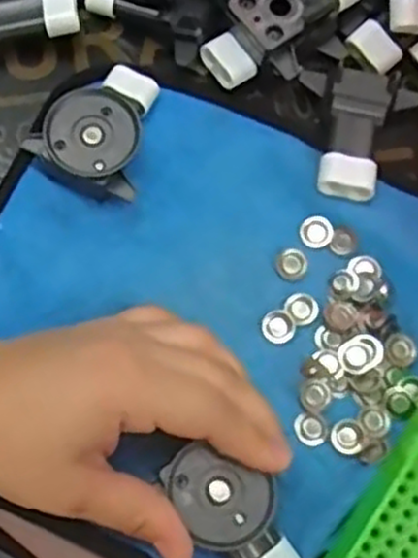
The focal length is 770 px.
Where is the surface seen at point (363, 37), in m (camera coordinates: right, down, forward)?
(0.075, -0.119, 0.385)

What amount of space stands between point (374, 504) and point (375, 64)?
0.207m

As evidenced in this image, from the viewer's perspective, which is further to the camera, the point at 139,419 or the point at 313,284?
the point at 313,284

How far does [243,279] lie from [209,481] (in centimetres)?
9.5

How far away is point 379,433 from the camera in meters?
0.337

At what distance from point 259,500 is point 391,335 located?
9.7cm

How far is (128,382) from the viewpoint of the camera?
27.2cm

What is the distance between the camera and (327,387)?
341 millimetres

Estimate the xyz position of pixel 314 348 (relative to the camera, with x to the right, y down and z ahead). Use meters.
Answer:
(0.046, 0.031, 0.347)

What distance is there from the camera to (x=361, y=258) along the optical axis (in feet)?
1.176

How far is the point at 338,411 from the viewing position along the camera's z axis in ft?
1.111

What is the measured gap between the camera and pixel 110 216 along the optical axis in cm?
35.3

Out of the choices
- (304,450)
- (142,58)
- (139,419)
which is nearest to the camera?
(139,419)

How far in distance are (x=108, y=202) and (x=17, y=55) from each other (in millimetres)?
92

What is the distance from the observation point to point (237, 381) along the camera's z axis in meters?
0.304

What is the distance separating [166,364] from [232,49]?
0.551 ft

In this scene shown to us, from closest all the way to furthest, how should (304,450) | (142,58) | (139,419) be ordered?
(139,419), (304,450), (142,58)

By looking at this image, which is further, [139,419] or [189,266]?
[189,266]

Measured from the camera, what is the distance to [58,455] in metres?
0.268

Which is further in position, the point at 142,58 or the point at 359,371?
the point at 142,58

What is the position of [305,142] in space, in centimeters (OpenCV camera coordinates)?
(4.7, -6.7, 38.1)

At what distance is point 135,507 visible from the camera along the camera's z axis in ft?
0.938

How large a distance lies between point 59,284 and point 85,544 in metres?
0.113
